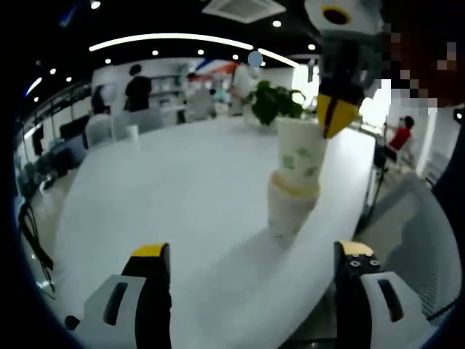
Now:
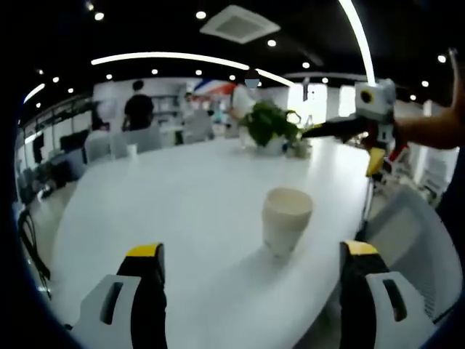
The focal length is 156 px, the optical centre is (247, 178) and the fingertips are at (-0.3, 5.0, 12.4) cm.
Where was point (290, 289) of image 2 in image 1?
[294, 274]
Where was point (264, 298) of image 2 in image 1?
[267, 283]
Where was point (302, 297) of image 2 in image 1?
[305, 283]
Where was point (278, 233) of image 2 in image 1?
[283, 215]
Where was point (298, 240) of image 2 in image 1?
[302, 223]
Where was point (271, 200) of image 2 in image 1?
[275, 181]
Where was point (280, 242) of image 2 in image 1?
[284, 224]
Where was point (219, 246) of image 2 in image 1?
[222, 226]
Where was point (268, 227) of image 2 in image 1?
[273, 208]
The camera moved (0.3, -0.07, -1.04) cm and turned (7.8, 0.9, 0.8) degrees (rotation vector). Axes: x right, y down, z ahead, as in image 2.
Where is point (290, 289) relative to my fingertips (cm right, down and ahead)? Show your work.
Match in image 1: (294, 274)
Lens distortion: too large to triangulate
Depth ≈ 18.2 cm
Right of the camera ≈ 6.4 cm
Down from the camera ≈ 16.5 cm
Offset = (right, down, depth) - fingertips = (6.4, 16.5, 18.2) - (-0.3, 5.0, 12.4) = (6.7, 11.5, 5.8) cm
Is that point where the fingertips would close? no
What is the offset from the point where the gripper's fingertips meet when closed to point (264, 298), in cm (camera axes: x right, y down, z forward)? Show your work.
Match in image 1: (267, 283)
Lens distortion: too large to triangulate
Depth ≈ 16.9 cm
Right of the camera ≈ 2.4 cm
Down from the camera ≈ 16.9 cm
Offset = (right, down, depth) - fingertips = (2.4, 16.9, 16.9) - (-0.3, 5.0, 12.4) = (2.7, 11.9, 4.5) cm
Is that point where the fingertips would close? no
